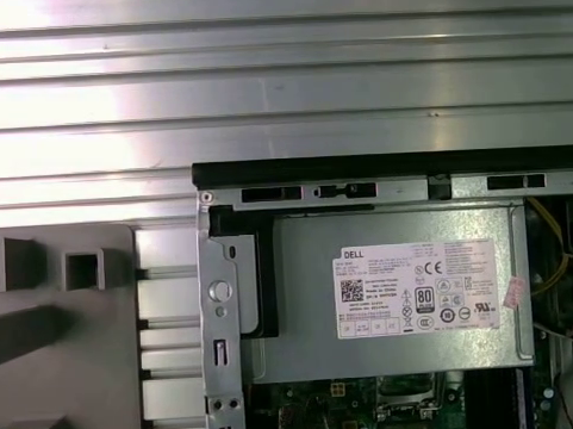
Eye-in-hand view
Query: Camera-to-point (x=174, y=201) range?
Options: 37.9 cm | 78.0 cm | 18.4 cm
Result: 37.9 cm
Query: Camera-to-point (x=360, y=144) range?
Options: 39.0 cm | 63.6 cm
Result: 39.0 cm
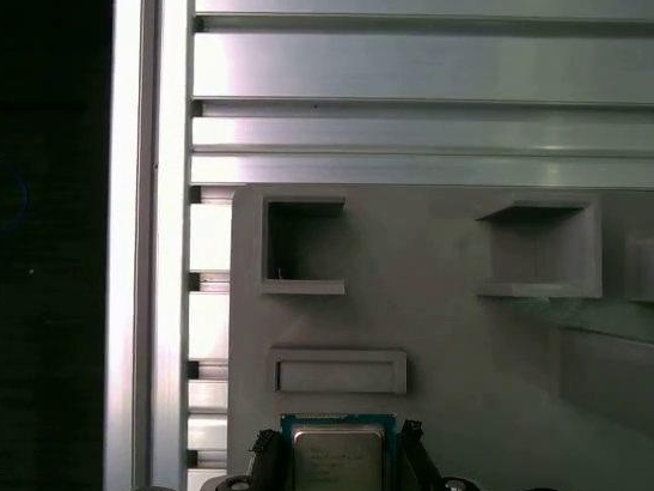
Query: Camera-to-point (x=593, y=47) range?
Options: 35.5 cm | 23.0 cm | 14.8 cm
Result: 23.0 cm
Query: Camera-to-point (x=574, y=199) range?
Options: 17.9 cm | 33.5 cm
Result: 17.9 cm
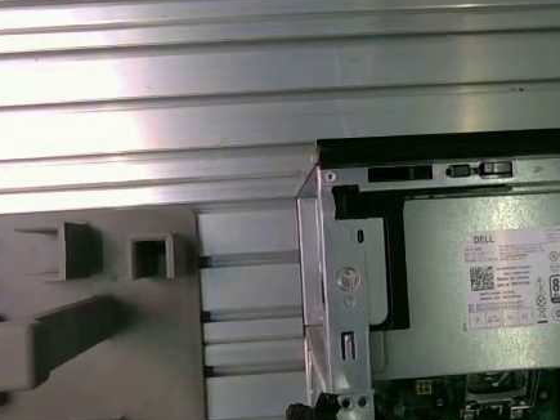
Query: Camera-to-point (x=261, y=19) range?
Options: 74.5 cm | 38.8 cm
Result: 38.8 cm
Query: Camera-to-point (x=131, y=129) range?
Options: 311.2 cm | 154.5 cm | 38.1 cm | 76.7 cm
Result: 38.1 cm
